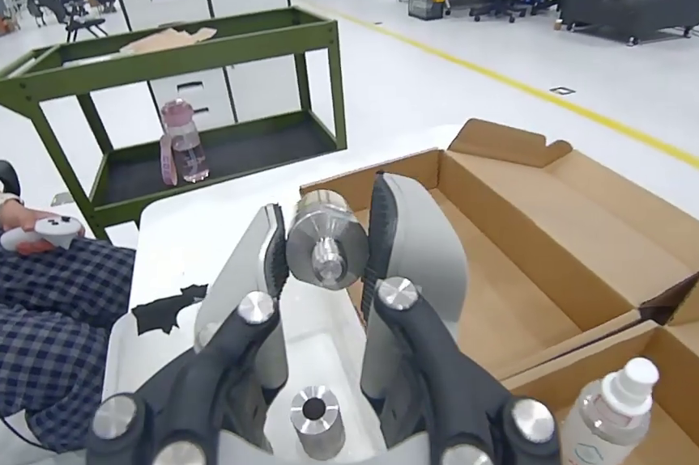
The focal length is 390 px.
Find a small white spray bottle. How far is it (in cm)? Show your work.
Position in the image: (602, 435)
Endpoints: (578, 396), (635, 446)
Apparent span = sqrt((635 - 578)**2 + (446 - 396)**2) = 76 px
Real span ~ 4.1 cm
Depth = focal length * real span / apparent span = 390 * 4.1 / 76 = 21.0 cm
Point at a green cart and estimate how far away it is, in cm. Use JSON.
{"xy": [176, 62], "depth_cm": 79.5}
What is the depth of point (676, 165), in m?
1.625
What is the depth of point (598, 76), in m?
2.604
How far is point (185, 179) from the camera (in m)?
1.091
